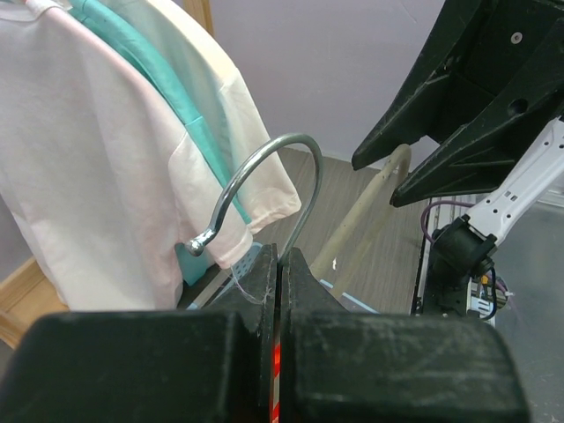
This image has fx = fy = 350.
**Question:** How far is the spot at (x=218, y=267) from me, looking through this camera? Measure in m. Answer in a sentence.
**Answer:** It's roughly 0.658 m from the lens.

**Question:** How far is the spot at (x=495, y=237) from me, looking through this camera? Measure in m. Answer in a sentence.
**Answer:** It's roughly 0.501 m from the lens.

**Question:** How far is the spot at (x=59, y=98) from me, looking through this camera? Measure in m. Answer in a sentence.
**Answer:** It's roughly 0.343 m from the lens.

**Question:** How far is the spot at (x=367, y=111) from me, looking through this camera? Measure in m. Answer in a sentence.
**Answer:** It's roughly 0.789 m from the lens.

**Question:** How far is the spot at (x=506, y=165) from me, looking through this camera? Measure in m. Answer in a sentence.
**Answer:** It's roughly 0.211 m from the lens.

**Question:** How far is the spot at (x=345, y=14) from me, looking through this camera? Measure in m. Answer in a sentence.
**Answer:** It's roughly 0.656 m from the lens.

